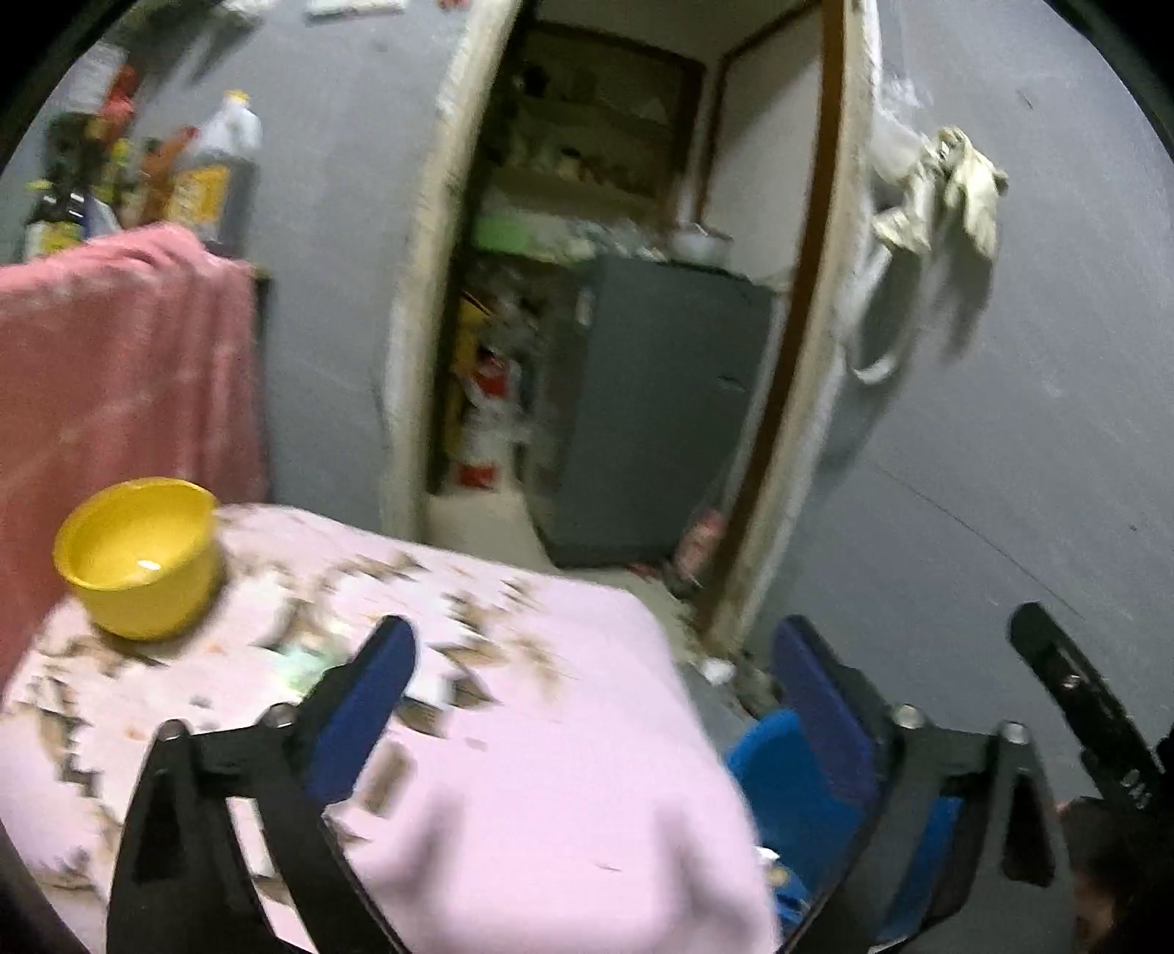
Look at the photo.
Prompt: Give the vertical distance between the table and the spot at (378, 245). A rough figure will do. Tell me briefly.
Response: Measured up from the table, the spot at (378, 245) is at 23 cm.

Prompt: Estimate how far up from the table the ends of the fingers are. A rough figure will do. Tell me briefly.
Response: The tool tip's height over the table is 12 cm.

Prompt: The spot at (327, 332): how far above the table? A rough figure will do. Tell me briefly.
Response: Measured up from the table, the spot at (327, 332) is at 10 cm.

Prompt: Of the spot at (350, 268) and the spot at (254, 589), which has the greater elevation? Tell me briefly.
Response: The one that's higher is the spot at (350, 268).

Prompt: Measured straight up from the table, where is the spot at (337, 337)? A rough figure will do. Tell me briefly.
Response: Measured up from the table, the spot at (337, 337) is at 9 cm.

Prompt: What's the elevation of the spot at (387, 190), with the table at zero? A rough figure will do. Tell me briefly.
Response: Relative to the table, the height of the spot at (387, 190) is 31 cm.

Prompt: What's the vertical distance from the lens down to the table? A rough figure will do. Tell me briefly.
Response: The lens's height over the table is 21 cm.

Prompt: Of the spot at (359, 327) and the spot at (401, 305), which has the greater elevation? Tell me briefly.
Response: The one that's higher is the spot at (401, 305).

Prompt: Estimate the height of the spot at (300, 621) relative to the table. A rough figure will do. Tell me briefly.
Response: Relative to the table, the height of the spot at (300, 621) is 0 cm.

